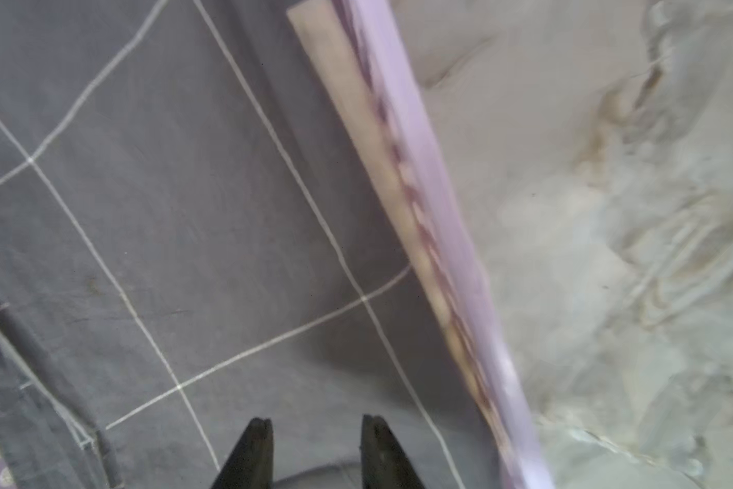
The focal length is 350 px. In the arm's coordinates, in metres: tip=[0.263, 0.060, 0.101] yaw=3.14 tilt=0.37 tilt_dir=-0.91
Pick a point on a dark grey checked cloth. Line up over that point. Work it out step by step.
Dark grey checked cloth: at (100, 173)
Where the gripper would land: (361, 310)
Error right in the picture ≈ -0.075 m
Error up in the picture ≈ 0.066 m
Picture right, in the arm's axes = (cos(yaw), sin(yaw)) = (cos(3.14), sin(3.14)) = (-1.000, 0.002)
Picture up, in the arm's axes = (-sin(yaw), cos(yaw)) = (-0.002, -1.000)
Move = error right × picture right + error up × picture up = -0.075 × (-1.000, 0.002) + 0.066 × (-0.002, -1.000) = (0.075, -0.066) m
Goal = tip + move = (0.263, 0.060) + (0.075, -0.066) = (0.338, -0.006) m
Distance to move = √(0.075² + (-0.066)²) = 0.100 m
Lined up before the move (within 0.02 m)? 0.100 ≥ 0.02, so no
